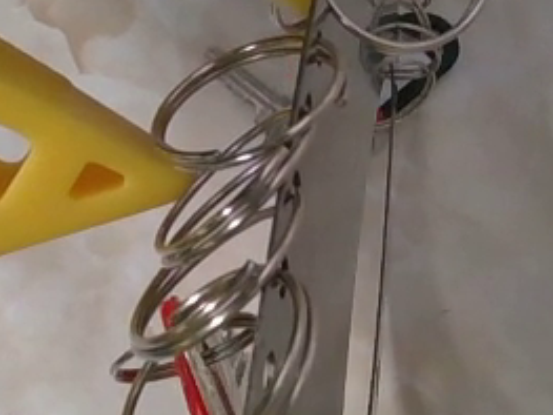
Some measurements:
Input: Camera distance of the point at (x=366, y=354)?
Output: The point at (x=366, y=354) sits about 0.203 m away.
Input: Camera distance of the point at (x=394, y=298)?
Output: The point at (x=394, y=298) sits about 0.207 m away.
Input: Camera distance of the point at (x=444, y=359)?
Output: The point at (x=444, y=359) sits about 0.200 m away.
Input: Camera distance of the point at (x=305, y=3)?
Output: The point at (x=305, y=3) sits about 0.104 m away.
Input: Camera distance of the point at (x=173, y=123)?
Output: The point at (x=173, y=123) sits about 0.232 m away.
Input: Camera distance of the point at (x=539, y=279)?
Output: The point at (x=539, y=279) sits about 0.204 m away.
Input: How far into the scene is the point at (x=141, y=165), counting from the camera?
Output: Approximately 0.099 m.
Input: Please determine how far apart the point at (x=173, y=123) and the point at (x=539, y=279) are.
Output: Approximately 0.106 m.
